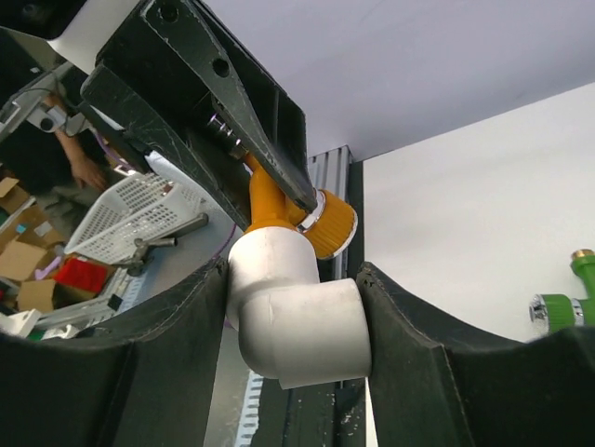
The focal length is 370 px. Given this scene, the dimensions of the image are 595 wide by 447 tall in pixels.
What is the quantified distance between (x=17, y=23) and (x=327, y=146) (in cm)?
63.2

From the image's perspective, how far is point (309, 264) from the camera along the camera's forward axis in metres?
0.144

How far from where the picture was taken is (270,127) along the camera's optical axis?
0.198 meters

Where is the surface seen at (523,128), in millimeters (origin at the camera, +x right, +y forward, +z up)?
(339, 544, 143)

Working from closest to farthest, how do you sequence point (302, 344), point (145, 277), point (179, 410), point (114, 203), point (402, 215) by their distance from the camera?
point (179, 410), point (302, 344), point (402, 215), point (145, 277), point (114, 203)

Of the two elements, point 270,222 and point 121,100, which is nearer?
point 270,222

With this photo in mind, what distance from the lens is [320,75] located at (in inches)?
25.74

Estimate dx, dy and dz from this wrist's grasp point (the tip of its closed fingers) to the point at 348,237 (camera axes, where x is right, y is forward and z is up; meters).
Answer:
(0.031, 0.063, 0.010)

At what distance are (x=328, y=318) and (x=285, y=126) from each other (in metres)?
0.139

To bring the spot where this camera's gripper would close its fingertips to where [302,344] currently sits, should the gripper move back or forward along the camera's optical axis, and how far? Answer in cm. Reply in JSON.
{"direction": "back", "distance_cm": 3.5}

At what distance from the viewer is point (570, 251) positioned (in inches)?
15.38

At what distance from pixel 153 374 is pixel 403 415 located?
0.183ft

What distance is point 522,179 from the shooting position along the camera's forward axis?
0.484 meters

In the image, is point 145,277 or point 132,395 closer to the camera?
point 132,395

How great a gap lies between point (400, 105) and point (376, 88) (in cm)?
5.5

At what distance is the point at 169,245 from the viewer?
0.796 meters

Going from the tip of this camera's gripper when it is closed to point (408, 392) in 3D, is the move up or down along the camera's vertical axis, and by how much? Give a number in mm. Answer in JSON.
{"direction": "down", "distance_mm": 19}

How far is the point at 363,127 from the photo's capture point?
717mm

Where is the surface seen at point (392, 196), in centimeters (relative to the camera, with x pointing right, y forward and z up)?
(15.1, 58.7, 4.3)

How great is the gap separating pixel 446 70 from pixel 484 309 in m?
0.420

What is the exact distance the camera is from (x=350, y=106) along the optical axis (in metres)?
0.688

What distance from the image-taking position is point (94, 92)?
0.586 ft

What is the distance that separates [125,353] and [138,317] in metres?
0.026

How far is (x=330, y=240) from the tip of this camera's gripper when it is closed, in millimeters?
65

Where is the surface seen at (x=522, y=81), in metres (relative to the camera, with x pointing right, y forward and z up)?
(0.378, 0.611, 0.240)

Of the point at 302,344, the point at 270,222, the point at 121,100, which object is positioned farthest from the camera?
the point at 121,100

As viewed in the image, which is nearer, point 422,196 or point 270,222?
point 270,222
